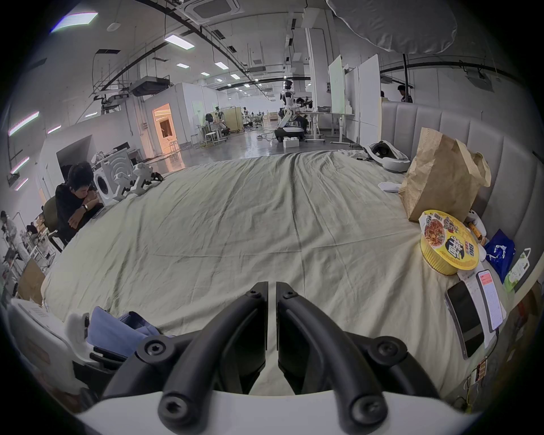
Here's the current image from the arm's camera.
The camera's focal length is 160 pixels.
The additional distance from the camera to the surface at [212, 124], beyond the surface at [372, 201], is 4.55 m.
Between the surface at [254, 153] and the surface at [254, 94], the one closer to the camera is the surface at [254, 153].
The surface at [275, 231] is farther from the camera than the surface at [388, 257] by 0.10 m.
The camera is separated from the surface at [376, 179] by 0.53 m.
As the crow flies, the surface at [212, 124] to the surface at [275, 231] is 6.15 m.
